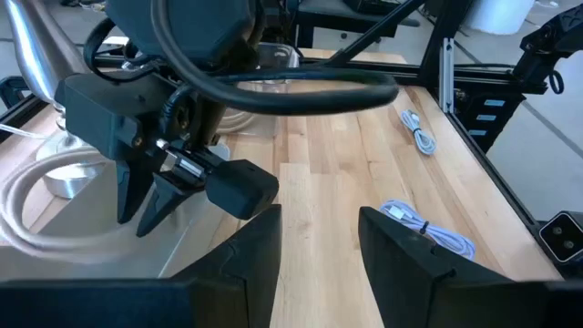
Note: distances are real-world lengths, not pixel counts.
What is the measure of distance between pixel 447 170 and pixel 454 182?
0.093 feet

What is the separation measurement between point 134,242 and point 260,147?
9.39 inches

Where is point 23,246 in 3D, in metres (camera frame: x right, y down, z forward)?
(-0.201, 0.058, 0.216)

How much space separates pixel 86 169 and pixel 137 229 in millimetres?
141

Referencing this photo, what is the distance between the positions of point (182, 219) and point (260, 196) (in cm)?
17.2

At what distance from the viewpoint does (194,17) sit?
0.445 feet

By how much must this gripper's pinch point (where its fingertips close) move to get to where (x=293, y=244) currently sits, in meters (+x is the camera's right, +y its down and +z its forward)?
(-0.010, 0.069, 0.230)

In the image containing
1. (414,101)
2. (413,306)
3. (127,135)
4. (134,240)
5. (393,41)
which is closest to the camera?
(413,306)

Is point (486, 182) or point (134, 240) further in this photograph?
point (486, 182)

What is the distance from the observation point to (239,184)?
20.7 centimetres

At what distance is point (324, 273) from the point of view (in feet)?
1.037

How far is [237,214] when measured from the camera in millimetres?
206

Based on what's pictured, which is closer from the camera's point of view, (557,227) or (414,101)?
(557,227)

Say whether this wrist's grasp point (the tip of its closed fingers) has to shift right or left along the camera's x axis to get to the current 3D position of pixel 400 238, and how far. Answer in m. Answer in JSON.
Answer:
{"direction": "right", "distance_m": 0.018}

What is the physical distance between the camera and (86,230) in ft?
0.958

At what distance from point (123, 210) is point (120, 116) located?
11.2 cm

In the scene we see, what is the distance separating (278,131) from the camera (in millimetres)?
503

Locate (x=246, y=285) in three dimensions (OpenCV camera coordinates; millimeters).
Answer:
(-10, 24, 60)

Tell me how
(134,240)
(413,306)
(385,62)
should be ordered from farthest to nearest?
(385,62)
(134,240)
(413,306)

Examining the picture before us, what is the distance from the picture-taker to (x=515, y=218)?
402 mm

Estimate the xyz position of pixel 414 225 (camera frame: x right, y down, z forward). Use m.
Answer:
(0.146, 0.070, 0.358)

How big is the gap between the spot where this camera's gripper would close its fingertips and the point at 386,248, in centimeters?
3.3

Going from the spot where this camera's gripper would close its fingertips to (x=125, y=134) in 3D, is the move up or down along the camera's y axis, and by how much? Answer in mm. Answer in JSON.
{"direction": "up", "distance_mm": 38}

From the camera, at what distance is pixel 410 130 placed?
1.795ft

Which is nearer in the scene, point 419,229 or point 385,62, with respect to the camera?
point 419,229

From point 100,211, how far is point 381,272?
0.322m

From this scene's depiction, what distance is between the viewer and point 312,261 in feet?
1.069
